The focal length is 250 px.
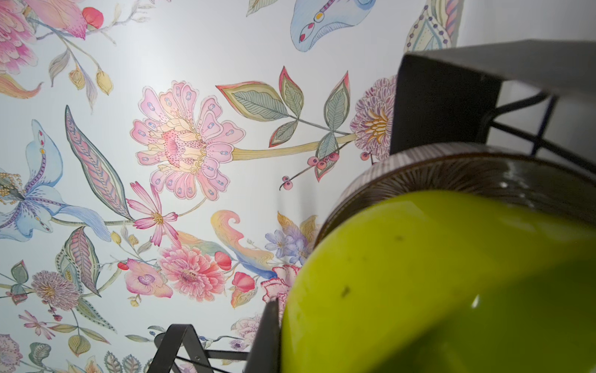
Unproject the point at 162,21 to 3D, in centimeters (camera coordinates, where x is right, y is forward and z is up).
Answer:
(-14.2, 24.6, 16.2)

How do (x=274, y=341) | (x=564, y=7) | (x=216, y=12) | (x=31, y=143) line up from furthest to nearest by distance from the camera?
(x=31, y=143)
(x=216, y=12)
(x=564, y=7)
(x=274, y=341)

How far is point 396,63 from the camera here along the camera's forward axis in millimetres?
259

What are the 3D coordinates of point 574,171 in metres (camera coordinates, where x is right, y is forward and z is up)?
(0.081, 0.078, 0.004)

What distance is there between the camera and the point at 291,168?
32.4 cm

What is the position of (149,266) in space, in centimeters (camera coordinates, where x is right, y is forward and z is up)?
(-25.3, 41.8, -12.6)

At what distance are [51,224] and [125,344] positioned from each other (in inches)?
11.72

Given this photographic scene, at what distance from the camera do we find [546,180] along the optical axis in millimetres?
79

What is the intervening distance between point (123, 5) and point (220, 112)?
136 mm

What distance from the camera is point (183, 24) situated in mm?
247

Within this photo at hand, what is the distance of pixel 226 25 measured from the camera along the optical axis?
0.247 meters

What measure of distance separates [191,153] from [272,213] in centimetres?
13.5

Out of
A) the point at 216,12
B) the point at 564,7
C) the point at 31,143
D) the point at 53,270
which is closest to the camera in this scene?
the point at 564,7

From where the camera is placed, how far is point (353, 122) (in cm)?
29.0

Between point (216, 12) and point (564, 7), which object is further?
point (216, 12)

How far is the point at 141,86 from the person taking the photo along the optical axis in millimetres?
278

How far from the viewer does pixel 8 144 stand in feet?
1.039

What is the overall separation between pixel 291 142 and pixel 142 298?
40.2 centimetres

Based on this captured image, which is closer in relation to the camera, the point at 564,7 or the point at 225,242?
the point at 564,7

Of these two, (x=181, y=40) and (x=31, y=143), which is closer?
(x=181, y=40)

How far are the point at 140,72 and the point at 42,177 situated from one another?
0.756 feet

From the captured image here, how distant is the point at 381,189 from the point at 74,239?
50.9 centimetres

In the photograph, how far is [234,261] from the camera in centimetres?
40.6
